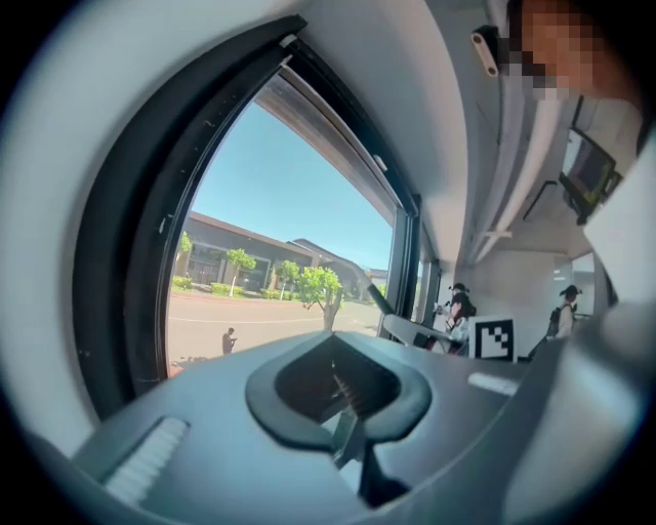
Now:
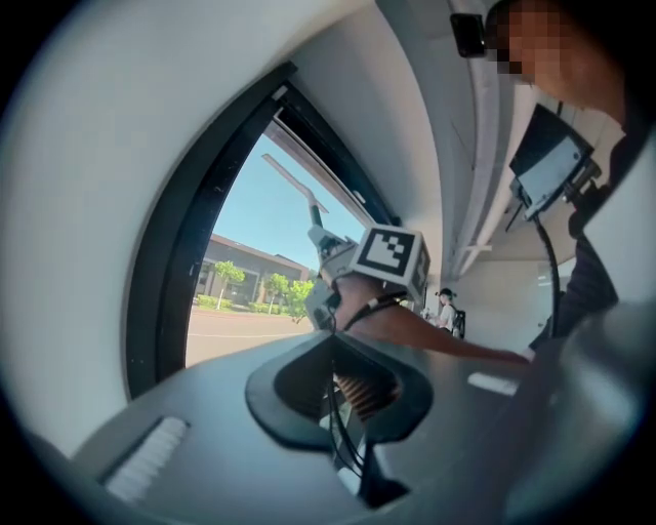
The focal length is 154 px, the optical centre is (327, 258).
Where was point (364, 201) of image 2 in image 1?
[385, 168]
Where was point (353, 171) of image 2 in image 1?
[373, 132]
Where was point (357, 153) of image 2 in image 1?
[376, 116]
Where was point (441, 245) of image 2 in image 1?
[461, 228]
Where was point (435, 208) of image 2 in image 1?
[460, 184]
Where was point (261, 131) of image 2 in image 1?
[266, 73]
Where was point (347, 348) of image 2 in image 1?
on the gripper
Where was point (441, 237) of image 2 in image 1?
[463, 218]
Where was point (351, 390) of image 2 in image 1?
on the gripper
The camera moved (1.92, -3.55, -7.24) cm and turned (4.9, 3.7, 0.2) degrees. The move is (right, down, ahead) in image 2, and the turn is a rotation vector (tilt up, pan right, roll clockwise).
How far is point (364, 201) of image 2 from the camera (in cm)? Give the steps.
In image 1: (385, 168)
Lens distortion: too large to triangulate
Depth by eye ~ 54.1 cm
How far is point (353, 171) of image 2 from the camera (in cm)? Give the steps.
In image 1: (373, 132)
Lens distortion: too large to triangulate
Depth by eye ~ 44.8 cm
